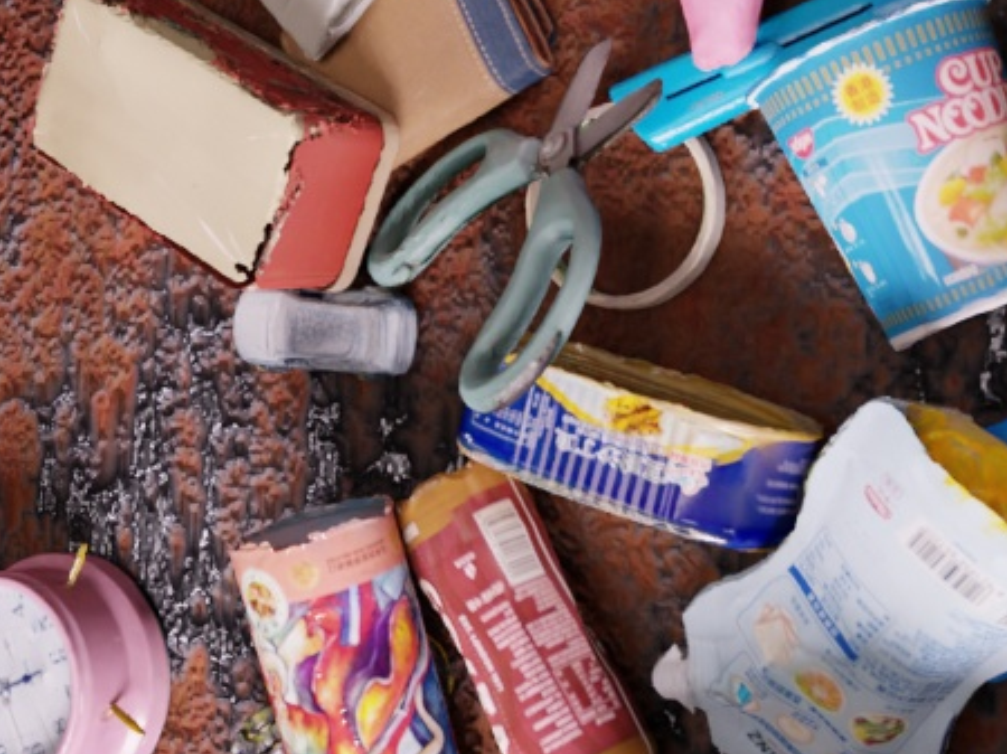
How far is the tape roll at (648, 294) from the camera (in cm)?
84.8
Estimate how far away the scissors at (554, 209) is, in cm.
81.8
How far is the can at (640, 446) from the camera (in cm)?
80.8
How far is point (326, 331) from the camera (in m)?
0.885
